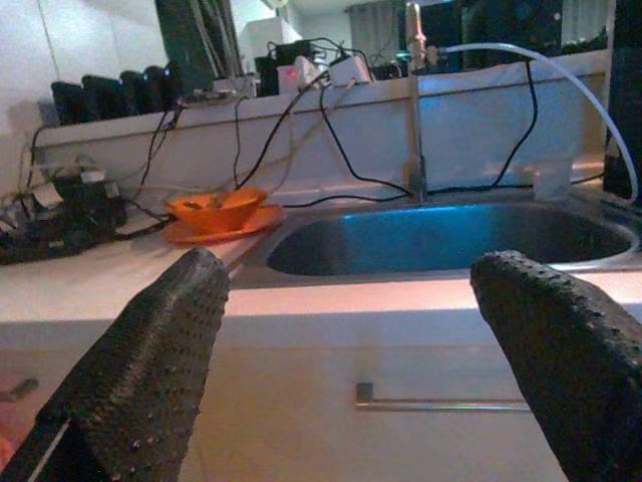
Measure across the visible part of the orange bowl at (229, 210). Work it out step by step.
Actual span ≈ 13.1 cm
Opposite edges: (178, 218), (258, 207)
Apparent span = √((258 − 178)² + (218 − 207)²) = 81 px
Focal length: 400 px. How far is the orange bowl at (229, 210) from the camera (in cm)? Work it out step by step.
Depth = focal length × actual span ÷ apparent span = 400 × 13.1 ÷ 81 = 64.7 cm
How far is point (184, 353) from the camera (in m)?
0.075
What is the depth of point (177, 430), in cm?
7.1
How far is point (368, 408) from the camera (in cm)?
36.3
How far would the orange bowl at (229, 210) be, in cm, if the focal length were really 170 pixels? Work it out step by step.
Depth = focal length × actual span ÷ apparent span = 170 × 13.1 ÷ 81 = 27.5 cm
